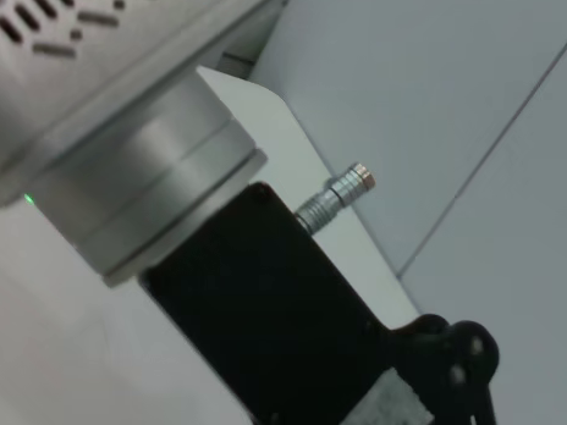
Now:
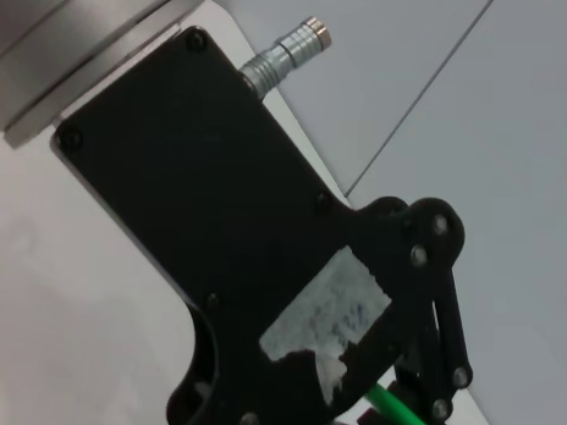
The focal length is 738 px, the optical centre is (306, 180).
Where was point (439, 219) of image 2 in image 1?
[475, 340]
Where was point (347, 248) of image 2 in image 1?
[392, 369]
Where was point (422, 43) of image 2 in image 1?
[467, 133]
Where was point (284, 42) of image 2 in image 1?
[334, 186]
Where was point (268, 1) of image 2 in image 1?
[319, 90]
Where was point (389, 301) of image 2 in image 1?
[431, 417]
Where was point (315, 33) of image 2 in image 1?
[361, 177]
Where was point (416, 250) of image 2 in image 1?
[455, 370]
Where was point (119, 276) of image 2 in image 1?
[183, 368]
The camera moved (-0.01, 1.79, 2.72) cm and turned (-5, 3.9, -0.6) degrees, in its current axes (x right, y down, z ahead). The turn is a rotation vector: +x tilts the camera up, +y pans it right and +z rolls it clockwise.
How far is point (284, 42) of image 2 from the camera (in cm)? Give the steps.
In image 1: (334, 186)
Lens distortion: small
With the camera's turn undone = (334, 186) rotated by (5, -3.9, 0.6) degrees = (284, 121)
Parallax in y = 121 - 42 = 79 px
Pixels from centre = 121 - 180 = -59 px
Depth = (focal length * move down - pixels from centre * move ahead) / parallax = (738 * 1.79 - (-59) * 2.72) / 79 = (1321.02 - (-160.48)) / 79 = 1481.5 / 79 = 18.8 cm
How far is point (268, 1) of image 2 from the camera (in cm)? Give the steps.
In image 1: (319, 90)
Lens distortion: small
With the camera's turn undone = (319, 90) rotated by (5, -3.9, 0.6) degrees = (270, 23)
Parallax in y = 23 - 1 = 22 px
Pixels from centre = 23 - 180 = -157 px
Depth = (focal length * move down - pixels from centre * move ahead) / parallax = (738 * 1.79 - (-157) * 2.72) / 22 = (1321.02 - (-427.04)) / 22 = 1748.06 / 22 = 79.5 cm
